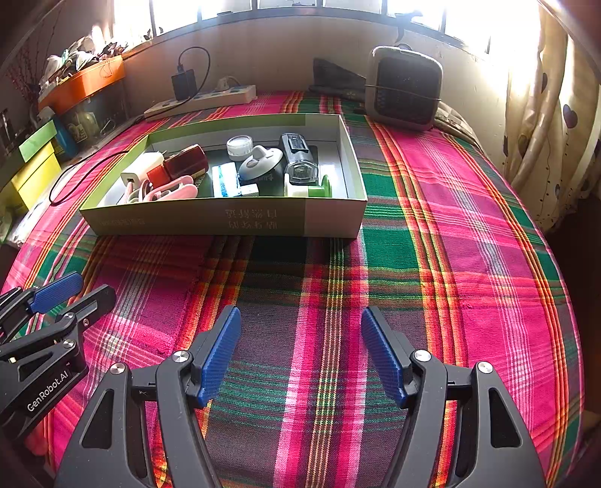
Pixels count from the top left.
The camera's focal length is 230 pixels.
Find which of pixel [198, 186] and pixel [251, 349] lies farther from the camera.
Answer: Pixel [198, 186] sits farther back.
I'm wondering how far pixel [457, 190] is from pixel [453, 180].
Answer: It's about 20 mm.
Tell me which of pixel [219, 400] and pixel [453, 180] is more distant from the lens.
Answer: It would be pixel [453, 180].
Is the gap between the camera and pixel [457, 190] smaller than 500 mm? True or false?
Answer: true
